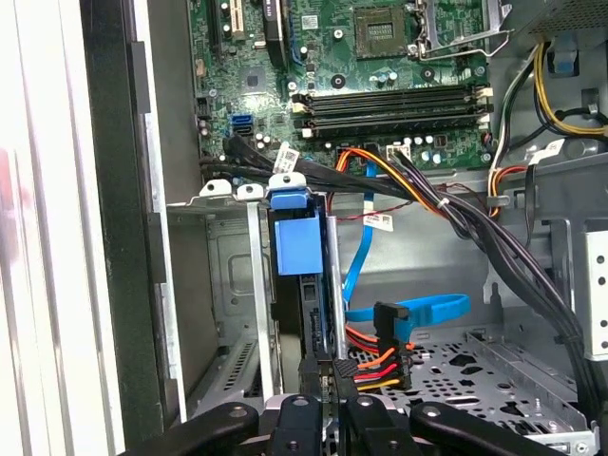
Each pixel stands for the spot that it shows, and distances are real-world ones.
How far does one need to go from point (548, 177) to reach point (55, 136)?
40.1 centimetres

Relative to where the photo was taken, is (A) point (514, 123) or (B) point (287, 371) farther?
(A) point (514, 123)

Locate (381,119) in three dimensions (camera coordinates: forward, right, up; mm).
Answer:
(307, 65, 92)

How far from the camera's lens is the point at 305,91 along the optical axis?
0.316 m

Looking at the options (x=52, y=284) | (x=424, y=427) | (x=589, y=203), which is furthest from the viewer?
(x=52, y=284)

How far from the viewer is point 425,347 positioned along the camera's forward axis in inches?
12.76

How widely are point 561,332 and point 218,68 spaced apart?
309 millimetres

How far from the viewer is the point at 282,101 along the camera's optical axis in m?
0.317

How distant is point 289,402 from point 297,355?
0.235 ft

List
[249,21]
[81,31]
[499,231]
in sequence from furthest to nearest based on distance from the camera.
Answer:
[249,21], [499,231], [81,31]

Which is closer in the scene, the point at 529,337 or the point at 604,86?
the point at 529,337

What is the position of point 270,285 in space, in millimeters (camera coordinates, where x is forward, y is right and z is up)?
(188, -16, -26)

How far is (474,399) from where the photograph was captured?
0.751ft

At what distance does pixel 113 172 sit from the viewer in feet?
0.534

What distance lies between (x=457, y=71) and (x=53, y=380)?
454 mm

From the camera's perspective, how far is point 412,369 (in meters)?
0.281

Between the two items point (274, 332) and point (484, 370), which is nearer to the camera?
point (274, 332)

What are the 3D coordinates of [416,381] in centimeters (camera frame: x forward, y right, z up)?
(26.1, 8.0, -10.4)

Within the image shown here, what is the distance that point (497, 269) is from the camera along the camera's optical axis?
0.223m

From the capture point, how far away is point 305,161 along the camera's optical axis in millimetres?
252

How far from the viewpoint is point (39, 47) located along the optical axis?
1.107ft

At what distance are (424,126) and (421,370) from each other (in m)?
0.190

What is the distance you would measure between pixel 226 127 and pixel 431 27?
18.8 centimetres
